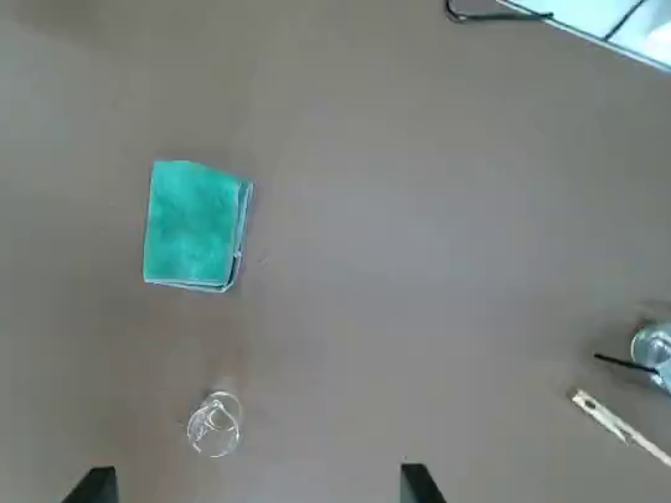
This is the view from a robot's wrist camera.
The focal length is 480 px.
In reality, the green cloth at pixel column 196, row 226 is 12.0cm wide.
